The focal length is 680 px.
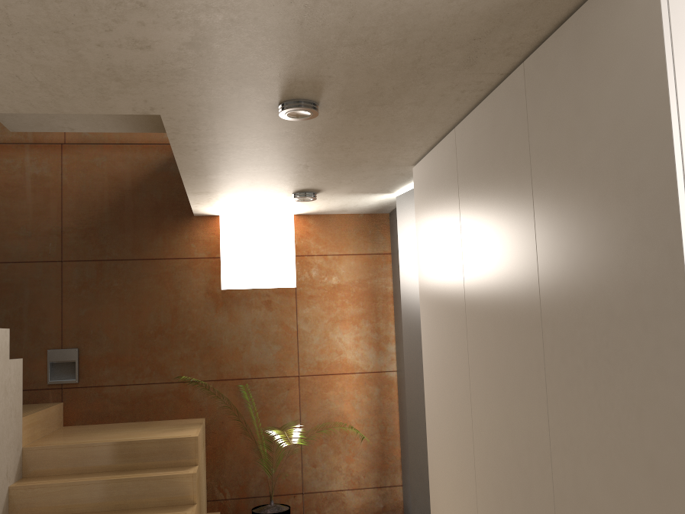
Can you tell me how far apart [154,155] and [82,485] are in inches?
104

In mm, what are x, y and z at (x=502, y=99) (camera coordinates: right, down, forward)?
(642, -629, 2718)

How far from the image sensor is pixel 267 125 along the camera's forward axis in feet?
10.5

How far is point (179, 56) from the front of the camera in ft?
7.82

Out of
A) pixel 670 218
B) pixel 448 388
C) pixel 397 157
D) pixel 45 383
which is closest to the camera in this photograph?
pixel 670 218

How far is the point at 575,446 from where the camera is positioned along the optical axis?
2.19 metres

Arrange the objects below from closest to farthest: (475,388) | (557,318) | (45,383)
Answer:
(557,318) < (475,388) < (45,383)

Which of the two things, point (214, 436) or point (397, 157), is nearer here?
point (397, 157)

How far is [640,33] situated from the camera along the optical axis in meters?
1.80

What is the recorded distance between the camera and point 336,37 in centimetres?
229

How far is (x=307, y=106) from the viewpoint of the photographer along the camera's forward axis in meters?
2.89

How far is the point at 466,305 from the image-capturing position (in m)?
3.19

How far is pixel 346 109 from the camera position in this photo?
9.91 ft

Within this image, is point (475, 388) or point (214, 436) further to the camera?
point (214, 436)

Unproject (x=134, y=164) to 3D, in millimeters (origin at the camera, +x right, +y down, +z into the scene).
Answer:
(-1663, -736, 5418)

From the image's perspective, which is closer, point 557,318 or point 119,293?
point 557,318

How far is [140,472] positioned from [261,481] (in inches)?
54.4

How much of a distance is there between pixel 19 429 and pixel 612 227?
3.64 meters

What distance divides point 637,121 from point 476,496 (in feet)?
6.43

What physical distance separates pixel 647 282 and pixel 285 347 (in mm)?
3912

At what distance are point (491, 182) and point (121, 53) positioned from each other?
1.53 meters

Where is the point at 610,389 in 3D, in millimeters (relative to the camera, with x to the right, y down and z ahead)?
(785, 387, 1975)

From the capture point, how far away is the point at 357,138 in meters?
3.48
